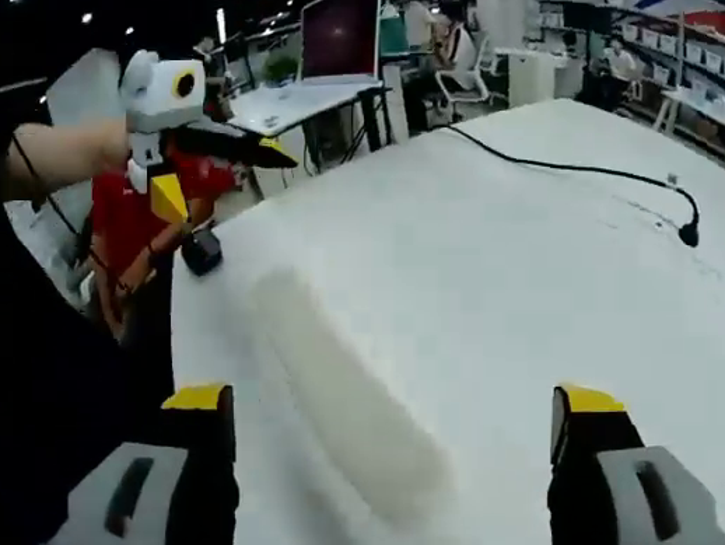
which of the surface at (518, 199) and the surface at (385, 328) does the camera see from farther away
The surface at (518, 199).
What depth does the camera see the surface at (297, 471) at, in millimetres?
177 mm.
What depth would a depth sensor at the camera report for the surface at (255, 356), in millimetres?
262 mm.
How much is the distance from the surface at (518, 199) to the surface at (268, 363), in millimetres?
344 mm.
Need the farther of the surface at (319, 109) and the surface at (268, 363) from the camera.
The surface at (319, 109).
